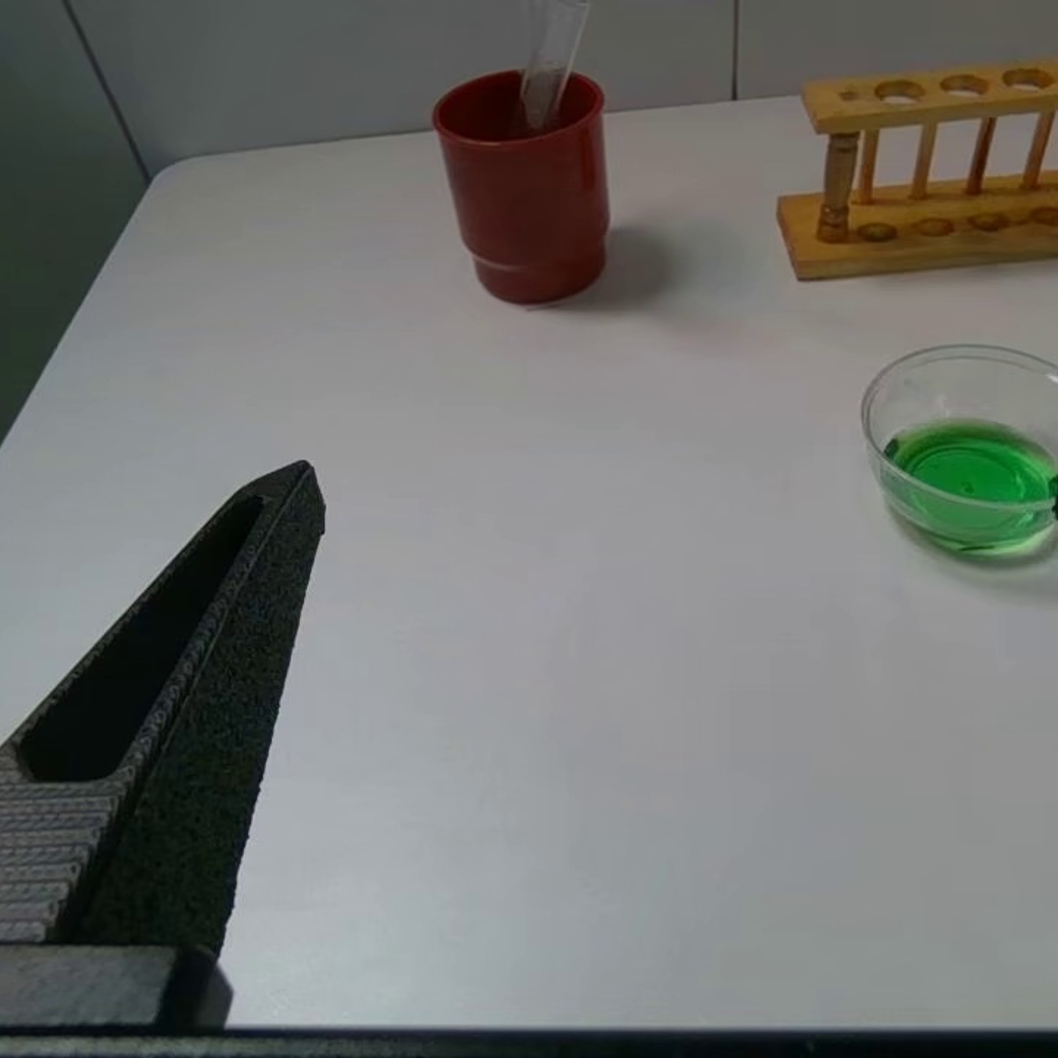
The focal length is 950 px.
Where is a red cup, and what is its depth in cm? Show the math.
Location: (526, 178)
Endpoints: (516, 70), (526, 302)
Size in the image = √((526 − 516)² + (302 − 70)²) = 232 px
Physical size ≈ 11.7 cm
Depth = focal length × physical size ÷ size in the image = 950 × 11.7 ÷ 232 = 47.9 cm
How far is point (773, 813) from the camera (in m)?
0.295
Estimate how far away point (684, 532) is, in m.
0.374
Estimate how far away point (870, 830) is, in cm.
28.9
